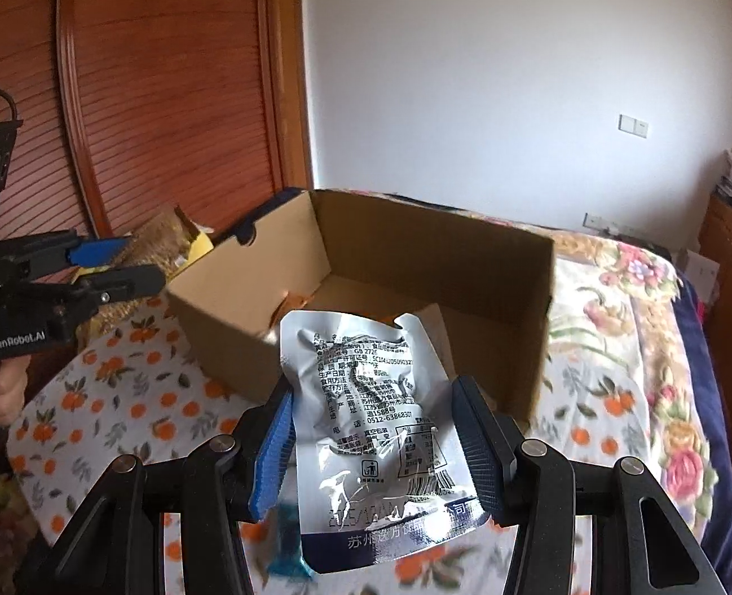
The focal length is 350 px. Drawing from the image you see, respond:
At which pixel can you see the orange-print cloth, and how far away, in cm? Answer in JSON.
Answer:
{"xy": [120, 406], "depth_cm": 30.7}

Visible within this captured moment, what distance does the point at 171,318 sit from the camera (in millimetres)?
426

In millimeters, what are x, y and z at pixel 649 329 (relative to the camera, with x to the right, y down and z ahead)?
(760, 92, 700)

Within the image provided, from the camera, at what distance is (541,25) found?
46.16 inches

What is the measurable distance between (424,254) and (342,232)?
0.368 feet

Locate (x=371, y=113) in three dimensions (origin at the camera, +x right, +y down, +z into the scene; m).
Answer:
(0.026, -1.114, 1.901)

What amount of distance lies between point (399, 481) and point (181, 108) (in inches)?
40.30

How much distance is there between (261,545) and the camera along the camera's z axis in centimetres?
21.0

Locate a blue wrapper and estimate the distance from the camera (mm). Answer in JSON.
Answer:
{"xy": [287, 546], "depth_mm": 203}

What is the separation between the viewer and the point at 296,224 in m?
0.417

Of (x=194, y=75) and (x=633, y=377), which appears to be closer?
(x=633, y=377)

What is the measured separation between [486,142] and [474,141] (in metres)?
0.068

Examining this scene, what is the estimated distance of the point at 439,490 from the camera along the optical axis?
3.76 inches

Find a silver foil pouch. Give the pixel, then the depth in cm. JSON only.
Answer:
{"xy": [370, 417], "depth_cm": 9.9}

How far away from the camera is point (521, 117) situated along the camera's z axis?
1529mm

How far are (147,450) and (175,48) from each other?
94.7cm

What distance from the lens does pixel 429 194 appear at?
6.760ft

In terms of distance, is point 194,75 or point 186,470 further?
point 194,75

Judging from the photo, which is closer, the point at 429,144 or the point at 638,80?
the point at 638,80

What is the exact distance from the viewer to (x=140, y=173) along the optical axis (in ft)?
2.351
